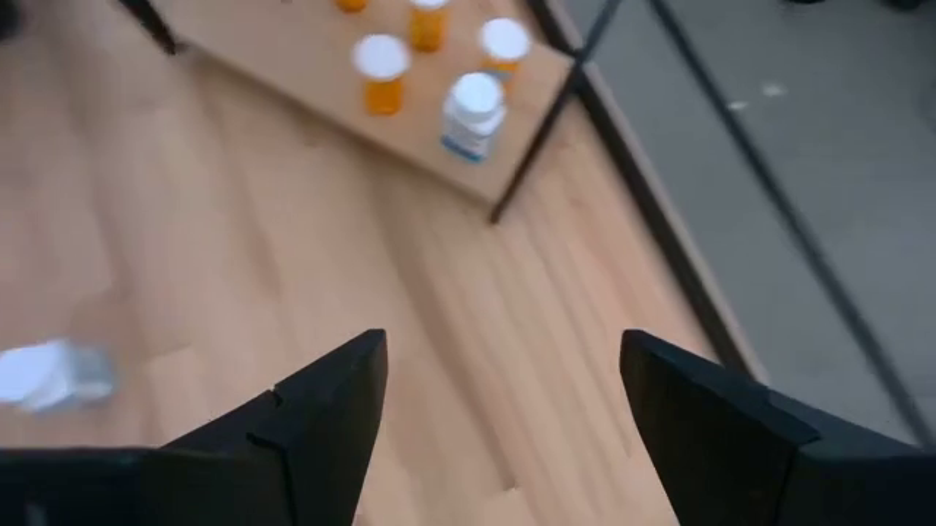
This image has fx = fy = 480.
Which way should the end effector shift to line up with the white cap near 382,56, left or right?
left

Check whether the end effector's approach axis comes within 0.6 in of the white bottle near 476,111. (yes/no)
no

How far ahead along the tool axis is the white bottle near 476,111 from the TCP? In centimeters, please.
32.0 cm

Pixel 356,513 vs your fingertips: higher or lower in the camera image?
lower

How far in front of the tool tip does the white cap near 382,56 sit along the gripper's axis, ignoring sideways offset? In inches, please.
14.2 in

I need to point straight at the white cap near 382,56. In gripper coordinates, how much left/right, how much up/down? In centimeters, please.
left by 8.3 cm, up by 8.1 cm

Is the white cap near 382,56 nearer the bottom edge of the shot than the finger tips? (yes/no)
no

